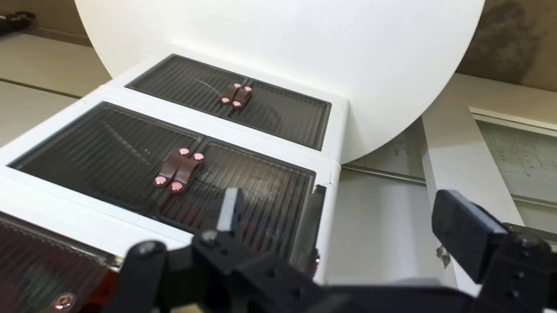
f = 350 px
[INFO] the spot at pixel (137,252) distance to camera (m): 0.102
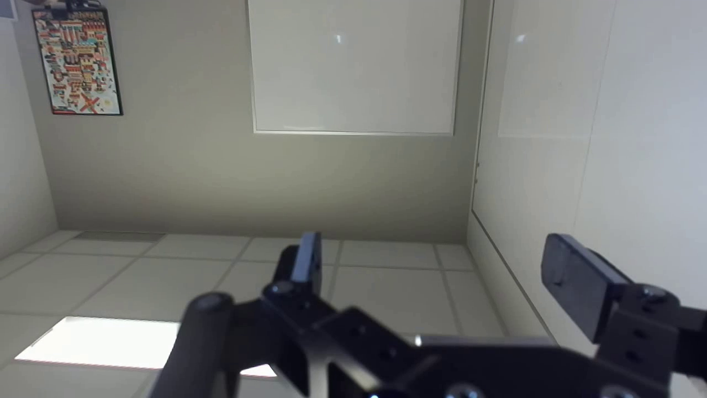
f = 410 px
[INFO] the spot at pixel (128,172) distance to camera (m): 3.033
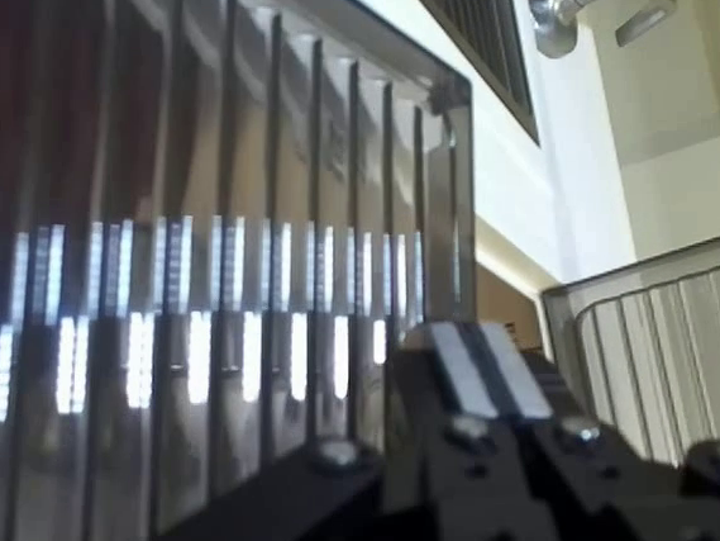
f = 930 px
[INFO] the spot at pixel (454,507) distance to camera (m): 0.106
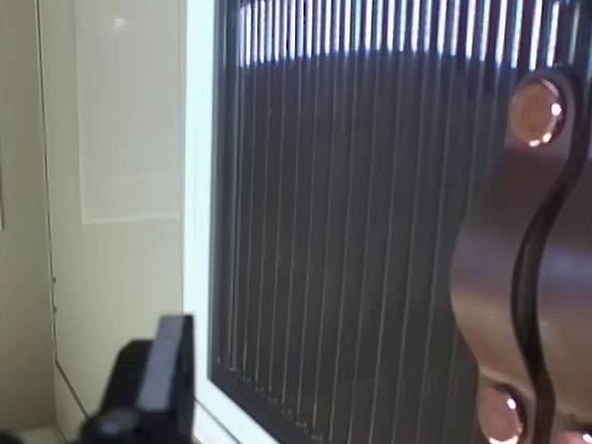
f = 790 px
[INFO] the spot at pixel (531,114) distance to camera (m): 0.179
